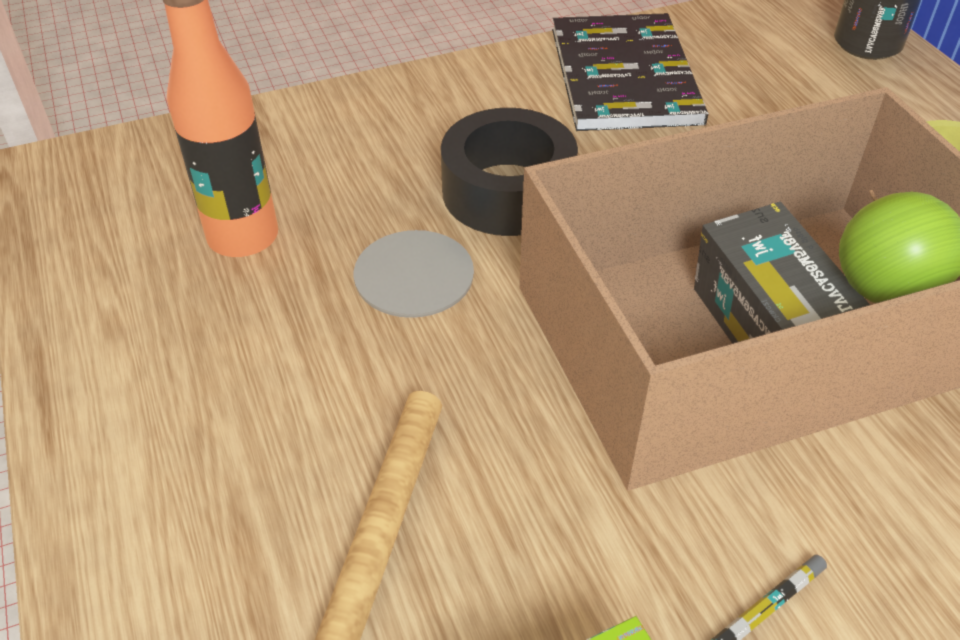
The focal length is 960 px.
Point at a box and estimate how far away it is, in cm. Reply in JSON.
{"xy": [768, 275], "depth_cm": 67.1}
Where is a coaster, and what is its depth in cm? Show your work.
Position in the image: (413, 273)
Edges: (354, 274), (473, 274)
Size in pixels = 473 - 354 = 119 px
True size ~ 9.5 cm
Depth = focal length * true size / size in pixels = 960 * 9.5 / 119 = 76.6 cm
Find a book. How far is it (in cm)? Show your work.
Position in the image: (627, 73)
Edges: (563, 74), (690, 68)
Size in pixels = sqrt((690 - 563)**2 + (74 - 68)**2) = 127 px
True size ~ 12.6 cm
Depth = focal length * true size / size in pixels = 960 * 12.6 / 127 = 95.2 cm
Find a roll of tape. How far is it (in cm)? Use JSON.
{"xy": [492, 148], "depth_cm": 85.5}
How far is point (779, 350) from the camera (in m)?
0.576
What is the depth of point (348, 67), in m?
2.314
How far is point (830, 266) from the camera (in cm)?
67.2
